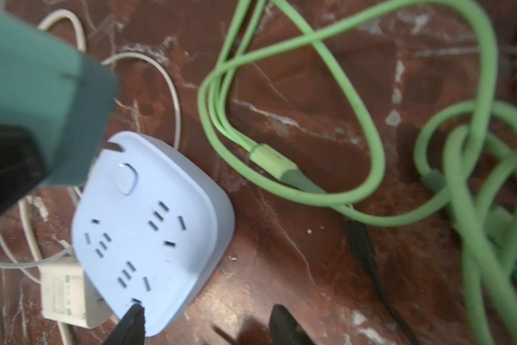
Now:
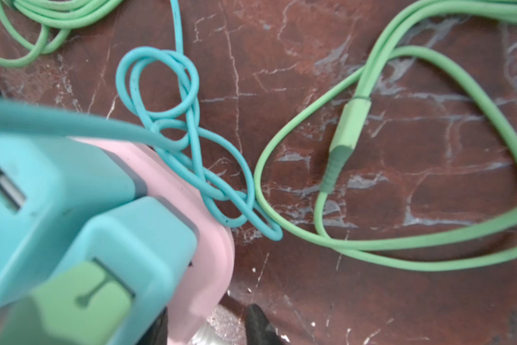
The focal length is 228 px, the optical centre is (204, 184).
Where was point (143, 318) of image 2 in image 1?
moved
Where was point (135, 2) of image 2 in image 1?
out of view
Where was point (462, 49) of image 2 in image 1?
out of view
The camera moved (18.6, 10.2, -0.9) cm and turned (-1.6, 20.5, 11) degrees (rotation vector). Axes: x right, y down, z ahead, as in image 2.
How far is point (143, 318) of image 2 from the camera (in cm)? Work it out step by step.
In image 1: it moved, so can't triangulate
Depth by eye ≈ 5.2 cm
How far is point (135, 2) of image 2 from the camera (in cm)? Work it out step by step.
In image 1: out of view, so can't triangulate
Depth by eye ≈ 12.4 cm
